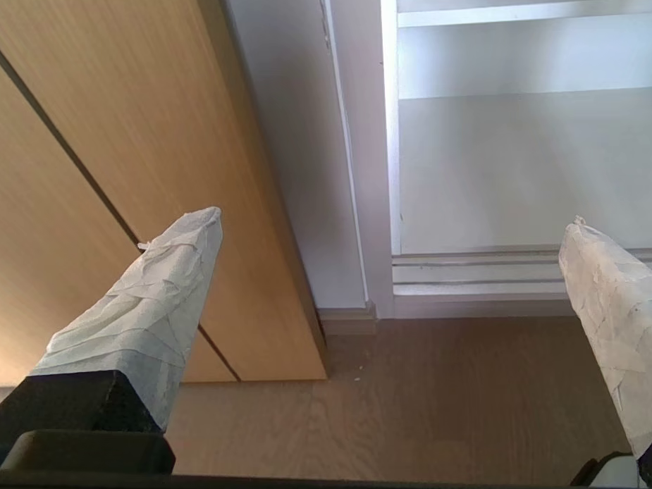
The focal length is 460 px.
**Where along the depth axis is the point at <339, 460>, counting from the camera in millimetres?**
715mm

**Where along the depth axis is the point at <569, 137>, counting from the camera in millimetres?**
951mm

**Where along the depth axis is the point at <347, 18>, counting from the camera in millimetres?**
417mm

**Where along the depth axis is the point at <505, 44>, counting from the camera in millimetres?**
961mm

